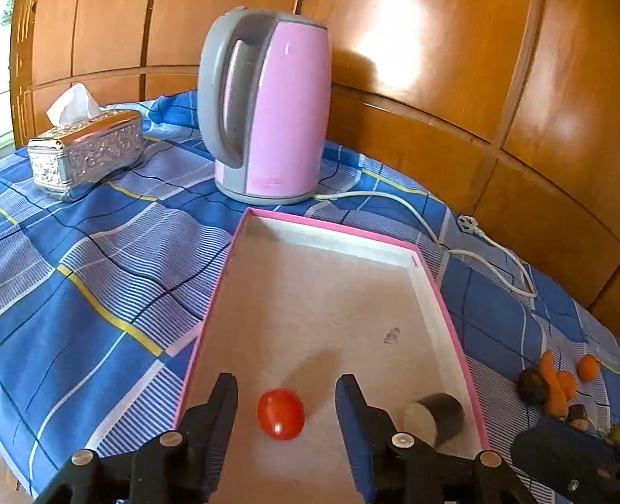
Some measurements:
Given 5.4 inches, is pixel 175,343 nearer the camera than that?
Nope.
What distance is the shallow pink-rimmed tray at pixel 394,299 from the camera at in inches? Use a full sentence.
Along the camera's viewing axis, the shallow pink-rimmed tray at pixel 394,299 is 11 inches out.
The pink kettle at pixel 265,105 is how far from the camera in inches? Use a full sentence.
Seen from the camera, the pink kettle at pixel 265,105 lies at a depth of 12 inches.
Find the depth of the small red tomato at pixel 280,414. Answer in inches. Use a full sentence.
The depth of the small red tomato at pixel 280,414 is 6 inches.
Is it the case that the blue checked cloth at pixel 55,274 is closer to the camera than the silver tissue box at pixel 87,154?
Yep.
